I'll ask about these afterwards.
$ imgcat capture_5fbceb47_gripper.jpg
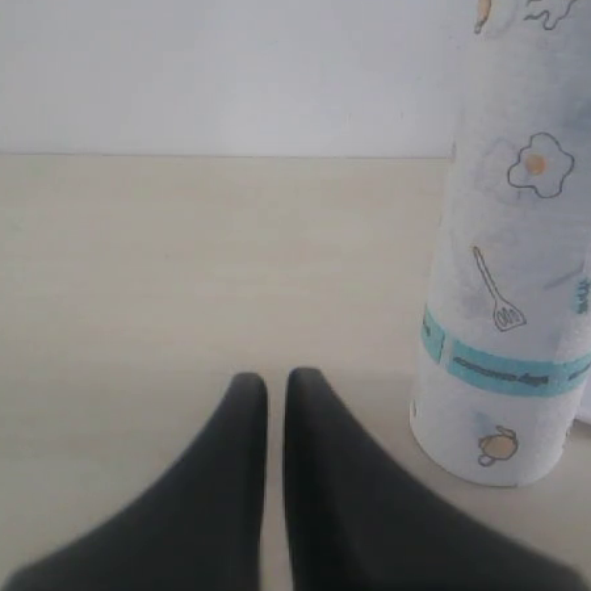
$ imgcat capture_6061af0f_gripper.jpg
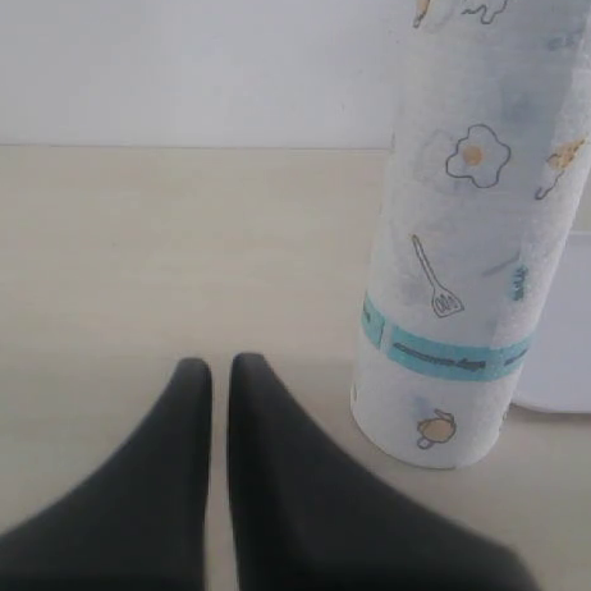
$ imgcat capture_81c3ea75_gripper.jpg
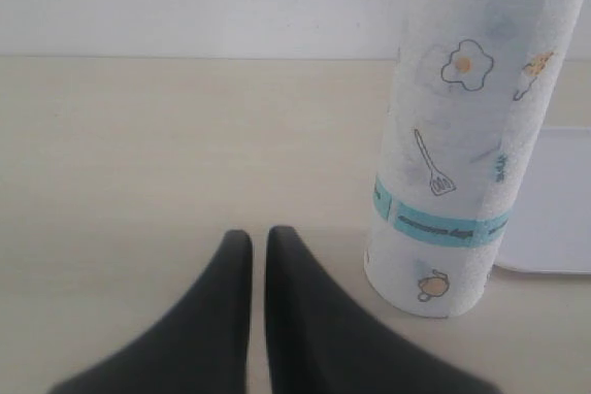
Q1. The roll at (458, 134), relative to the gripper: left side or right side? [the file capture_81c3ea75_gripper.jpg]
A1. right

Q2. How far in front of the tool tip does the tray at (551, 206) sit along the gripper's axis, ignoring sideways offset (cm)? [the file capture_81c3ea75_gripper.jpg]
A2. 27.7

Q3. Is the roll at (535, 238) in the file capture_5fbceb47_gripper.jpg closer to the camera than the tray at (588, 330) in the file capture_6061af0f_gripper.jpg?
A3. Yep

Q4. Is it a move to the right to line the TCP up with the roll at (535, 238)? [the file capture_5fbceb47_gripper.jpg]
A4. Yep

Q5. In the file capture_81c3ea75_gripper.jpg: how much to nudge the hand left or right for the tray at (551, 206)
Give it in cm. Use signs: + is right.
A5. 23.7

